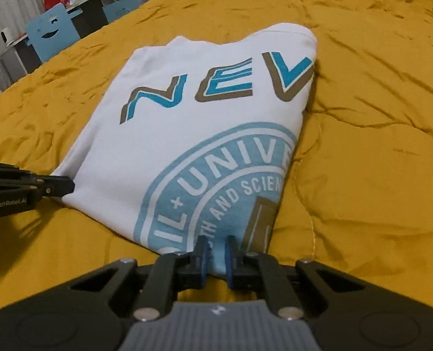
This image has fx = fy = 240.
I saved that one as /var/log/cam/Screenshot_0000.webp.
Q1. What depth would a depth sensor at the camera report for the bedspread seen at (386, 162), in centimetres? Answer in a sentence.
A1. The estimated depth of the bedspread seen at (386, 162) from the camera is 16.2 centimeters.

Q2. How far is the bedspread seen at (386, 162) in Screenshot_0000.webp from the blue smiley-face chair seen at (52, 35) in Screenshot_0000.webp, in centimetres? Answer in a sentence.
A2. The vector from the bedspread seen at (386, 162) in Screenshot_0000.webp to the blue smiley-face chair seen at (52, 35) in Screenshot_0000.webp has a length of 223.1 centimeters.

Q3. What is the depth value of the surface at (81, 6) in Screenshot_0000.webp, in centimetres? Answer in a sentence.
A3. The surface at (81, 6) in Screenshot_0000.webp appears at a camera distance of 170.9 centimeters.

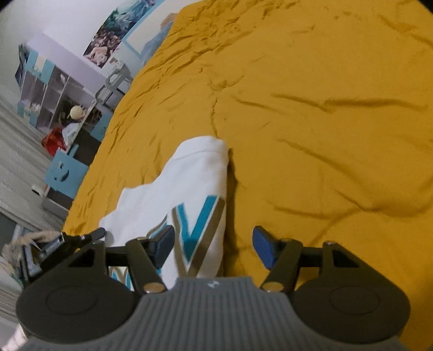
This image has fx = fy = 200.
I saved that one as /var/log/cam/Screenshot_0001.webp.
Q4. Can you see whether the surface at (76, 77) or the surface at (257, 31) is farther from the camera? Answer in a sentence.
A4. From the camera's viewpoint, the farther of the surface at (76, 77) and the surface at (257, 31) is the surface at (76, 77).

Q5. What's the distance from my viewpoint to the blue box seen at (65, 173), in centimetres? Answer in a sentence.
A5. The blue box seen at (65, 173) has a depth from the camera of 164.5 centimeters.

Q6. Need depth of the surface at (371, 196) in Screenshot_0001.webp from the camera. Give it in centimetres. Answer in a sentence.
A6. The camera is separated from the surface at (371, 196) in Screenshot_0001.webp by 11.2 centimeters.

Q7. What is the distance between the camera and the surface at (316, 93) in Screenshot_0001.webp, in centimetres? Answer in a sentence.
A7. Seen from the camera, the surface at (316, 93) in Screenshot_0001.webp lies at a depth of 19.1 centimeters.

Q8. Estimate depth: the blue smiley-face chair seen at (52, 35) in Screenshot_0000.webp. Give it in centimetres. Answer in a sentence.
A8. The distance between the lens and the blue smiley-face chair seen at (52, 35) in Screenshot_0000.webp is 141.4 centimeters.

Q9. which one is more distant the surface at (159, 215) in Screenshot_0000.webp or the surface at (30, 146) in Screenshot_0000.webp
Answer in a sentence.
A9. Checking the surface at (159, 215) in Screenshot_0000.webp against the surface at (30, 146) in Screenshot_0000.webp, the farther from the camera turns out to be the surface at (30, 146) in Screenshot_0000.webp.

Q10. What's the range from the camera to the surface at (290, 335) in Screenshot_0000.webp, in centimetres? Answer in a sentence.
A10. By my estimate, the surface at (290, 335) in Screenshot_0000.webp is 4.8 centimeters from the camera.

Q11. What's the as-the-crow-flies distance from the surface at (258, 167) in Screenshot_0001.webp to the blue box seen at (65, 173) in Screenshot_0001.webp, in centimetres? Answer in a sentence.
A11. The blue box seen at (65, 173) in Screenshot_0001.webp lies at a distance from the surface at (258, 167) in Screenshot_0001.webp of about 212.6 centimeters.

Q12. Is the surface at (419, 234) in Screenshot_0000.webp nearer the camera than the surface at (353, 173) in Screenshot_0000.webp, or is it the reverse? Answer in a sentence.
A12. Of the surface at (419, 234) in Screenshot_0000.webp and the surface at (353, 173) in Screenshot_0000.webp, the shallower in depth is the surface at (419, 234) in Screenshot_0000.webp.

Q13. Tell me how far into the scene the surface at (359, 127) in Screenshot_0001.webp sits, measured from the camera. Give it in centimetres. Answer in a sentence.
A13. Relative to the camera, the surface at (359, 127) in Screenshot_0001.webp sits at a depth of 14.1 centimeters.

